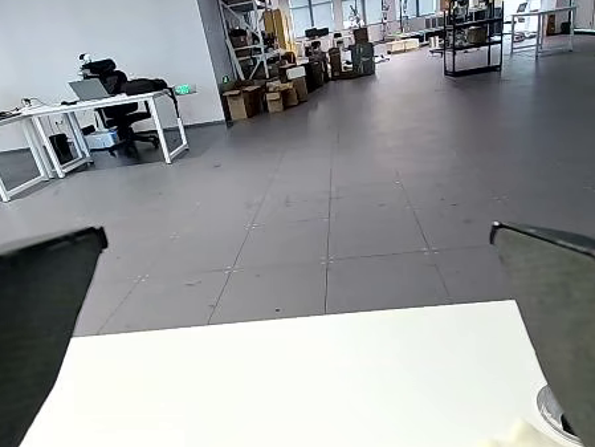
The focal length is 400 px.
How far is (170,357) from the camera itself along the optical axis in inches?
18.71

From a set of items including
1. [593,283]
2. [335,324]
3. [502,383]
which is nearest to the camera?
[593,283]

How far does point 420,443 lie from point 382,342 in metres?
0.121

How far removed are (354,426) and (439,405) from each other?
0.076 metres

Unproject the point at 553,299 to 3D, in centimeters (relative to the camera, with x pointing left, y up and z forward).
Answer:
(-4.7, -1.4, 7.1)

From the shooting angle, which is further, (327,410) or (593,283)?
(327,410)

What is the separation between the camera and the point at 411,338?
0.421 meters

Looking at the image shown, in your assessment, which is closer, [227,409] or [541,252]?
[541,252]

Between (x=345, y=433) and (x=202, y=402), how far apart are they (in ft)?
0.494

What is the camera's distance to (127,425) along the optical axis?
1.304 ft

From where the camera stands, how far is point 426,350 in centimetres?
40.0

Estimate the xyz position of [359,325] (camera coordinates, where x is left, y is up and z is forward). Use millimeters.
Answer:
(-73, -119, 459)

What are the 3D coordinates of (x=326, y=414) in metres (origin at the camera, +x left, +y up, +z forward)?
(-0.027, -0.172, 0.358)

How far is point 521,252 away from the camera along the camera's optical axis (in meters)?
0.081

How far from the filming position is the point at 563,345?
6.8 cm

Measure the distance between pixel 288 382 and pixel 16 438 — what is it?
1.166ft

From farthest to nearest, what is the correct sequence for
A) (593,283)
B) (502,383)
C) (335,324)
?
(335,324)
(502,383)
(593,283)

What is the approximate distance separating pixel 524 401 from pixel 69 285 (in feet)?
1.194

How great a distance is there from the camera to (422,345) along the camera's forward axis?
0.409 m

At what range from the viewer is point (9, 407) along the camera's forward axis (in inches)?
2.71

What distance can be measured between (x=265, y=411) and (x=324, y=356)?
84mm

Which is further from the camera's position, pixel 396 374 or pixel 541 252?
pixel 396 374

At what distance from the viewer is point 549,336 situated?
73 mm
